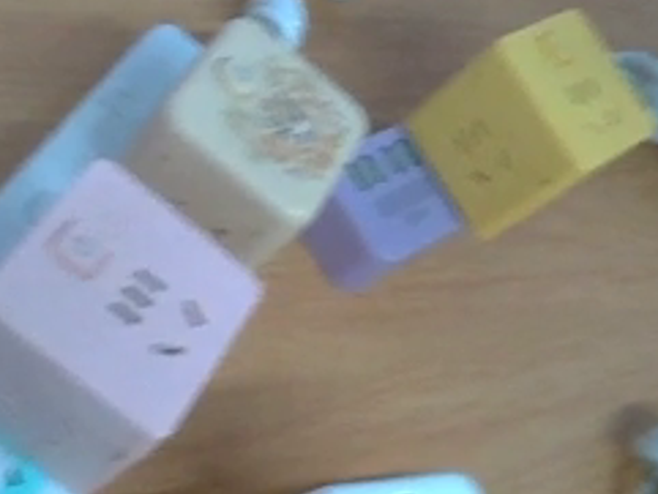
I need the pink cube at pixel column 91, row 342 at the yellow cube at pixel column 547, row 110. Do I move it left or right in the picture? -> right
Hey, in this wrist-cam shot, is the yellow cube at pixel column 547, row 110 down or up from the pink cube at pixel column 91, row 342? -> up
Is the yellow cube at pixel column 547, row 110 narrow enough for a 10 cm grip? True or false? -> true
